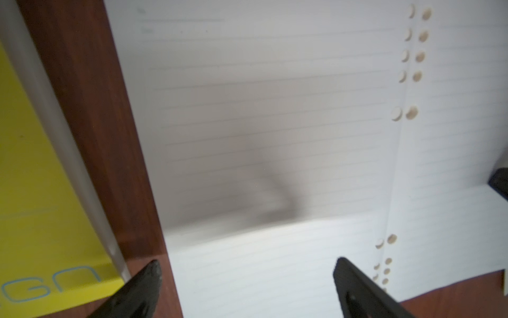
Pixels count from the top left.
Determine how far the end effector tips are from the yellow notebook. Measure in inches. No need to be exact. 4 inches
